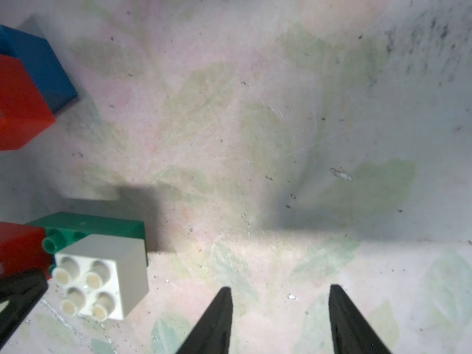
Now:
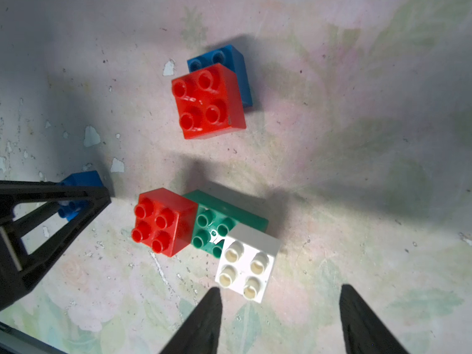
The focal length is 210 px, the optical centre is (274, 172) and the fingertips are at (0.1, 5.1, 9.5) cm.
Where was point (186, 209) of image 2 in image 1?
[15, 238]
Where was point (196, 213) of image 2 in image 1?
[42, 239]
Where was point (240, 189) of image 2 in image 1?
[102, 196]
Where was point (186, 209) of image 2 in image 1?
[14, 238]
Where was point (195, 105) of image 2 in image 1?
out of view
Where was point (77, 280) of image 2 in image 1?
out of view
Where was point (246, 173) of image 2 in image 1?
[102, 176]
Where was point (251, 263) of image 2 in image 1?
[86, 276]
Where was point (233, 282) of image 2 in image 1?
[84, 306]
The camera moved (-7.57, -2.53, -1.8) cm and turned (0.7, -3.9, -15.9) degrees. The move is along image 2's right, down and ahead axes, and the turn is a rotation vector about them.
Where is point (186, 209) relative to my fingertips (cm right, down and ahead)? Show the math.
Same point in image 1: (15, 238)
Lens distortion: small
Corrected for the turn = (15, 238) rotated by (-0.7, 3.9, 15.9) degrees = (40, 169)
Shift in x = 40 − 186 = -146 px
Pixels from centre = 40 − 274 = -234 px
Depth = (focal length × move right − pixels from centre × move ahead) ÷ shift = (210 × (-7.57) − (-234) × (-1.8)) ÷ (-146) = (-1589.7 − 421.2) ÷ (-146) = -2010.9 ÷ (-146) = 13.8 cm
Right of the camera = (x − centre x) × depth ÷ focal length = (186 − 274) × 13.8 ÷ 210 = -5.8 cm
Down from the camera = (y − centre y) × depth ÷ focal length = (209 − 172) × 13.8 ÷ 210 = 2.4 cm
From the fingertips = (right, down, depth) − fingertips = (-5.8, 2.4, 13.8) − (0.1, 5.1, 9.5) = (-5.9, -2.7, 4.3) cm
If I closed now, would that point be between the fingertips? no
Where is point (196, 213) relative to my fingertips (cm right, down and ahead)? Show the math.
Same point in image 1: (42, 239)
Lens distortion: small
Corrected for the turn = (42, 239) rotated by (-0.7, 3.9, 15.9) degrees = (62, 177)
Shift in x = 62 − 196 = -134 px
Pixels from centre = 62 − 274 = -212 px
Depth = (focal length × move right − pixels from centre × move ahead) ÷ shift = (210 × (-7.57) − (-212) × (-1.8)) ÷ (-134) = (-1589.7 − 381.6) ÷ (-134) = -1971.3 ÷ (-134) = 14.7 cm
Right of the camera ≈ -5.5 cm
Down from the camera ≈ 2.7 cm
From the fingertips = (right, down, depth) − fingertips = (-5.5, 2.7, 14.7) − (0.1, 5.1, 9.5) = (-5.6, -2.4, 5.2) cm
If I closed now, would that point be between the fingertips? no
